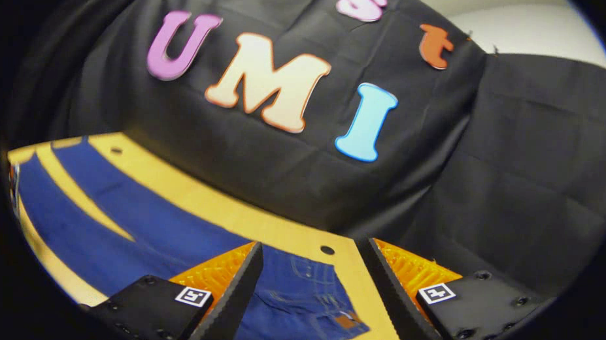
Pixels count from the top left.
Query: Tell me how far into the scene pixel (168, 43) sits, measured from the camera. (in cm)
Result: 49.7 centimeters.
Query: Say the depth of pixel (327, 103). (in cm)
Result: 65.9 centimeters.
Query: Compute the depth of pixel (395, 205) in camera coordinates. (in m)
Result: 0.881 meters.
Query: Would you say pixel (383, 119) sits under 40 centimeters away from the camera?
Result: No.
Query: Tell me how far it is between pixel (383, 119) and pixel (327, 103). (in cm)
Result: 22.2 centimeters.
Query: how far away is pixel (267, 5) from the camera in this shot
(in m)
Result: 0.505 meters.
